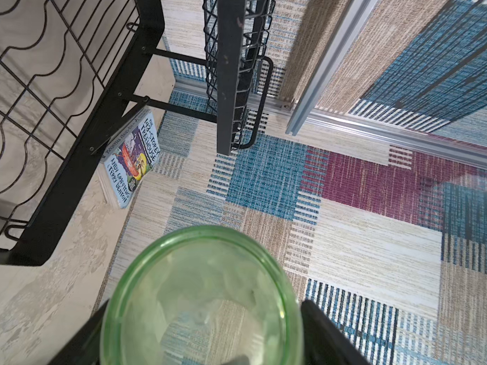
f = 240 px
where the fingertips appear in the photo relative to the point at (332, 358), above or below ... above
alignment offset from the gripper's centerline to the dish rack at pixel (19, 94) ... 0.216 m left / 0.047 m up
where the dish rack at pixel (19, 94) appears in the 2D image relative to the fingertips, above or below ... above
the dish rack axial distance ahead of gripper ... 0.217 m
